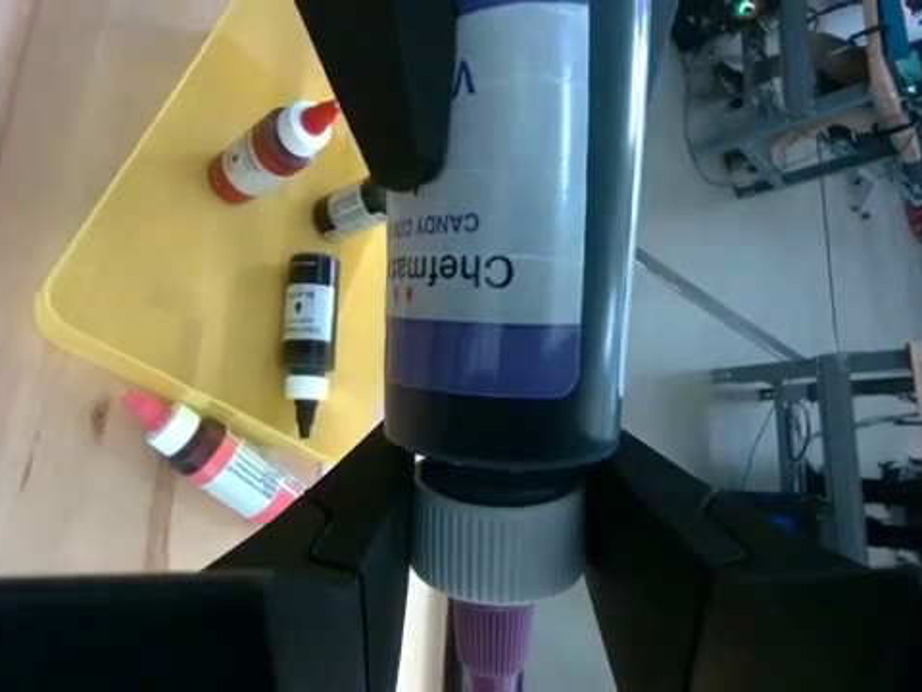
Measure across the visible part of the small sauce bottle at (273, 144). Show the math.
Real size ≈ 3.2 cm
Endpoints: (258, 124), (294, 172)
Size in pixels = √((294 - 258)² + (172 - 124)²) = 60 px
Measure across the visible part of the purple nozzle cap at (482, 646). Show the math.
Real size ≈ 1.0 cm
Endpoints: (456, 645), (529, 650)
Size in pixels = √((529 - 456)² + (650 - 645)²) = 73 px
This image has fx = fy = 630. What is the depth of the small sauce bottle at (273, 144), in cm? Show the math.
Depth = focal length · real size / size in pixels = 630 · 3.2 / 60 = 33.6 cm
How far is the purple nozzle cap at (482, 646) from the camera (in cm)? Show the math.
Depth = focal length · real size / size in pixels = 630 · 1.0 / 73 = 8.6 cm
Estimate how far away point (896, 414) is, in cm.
273.8
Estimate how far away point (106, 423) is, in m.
0.34
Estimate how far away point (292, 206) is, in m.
0.44
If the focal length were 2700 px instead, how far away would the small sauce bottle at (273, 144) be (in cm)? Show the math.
Depth = focal length · real size / size in pixels = 2700 · 3.2 / 60 = 144.0 cm
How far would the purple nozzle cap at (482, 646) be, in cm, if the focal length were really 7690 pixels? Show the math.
Depth = focal length · real size / size in pixels = 7690 · 1.0 / 73 = 105.3 cm
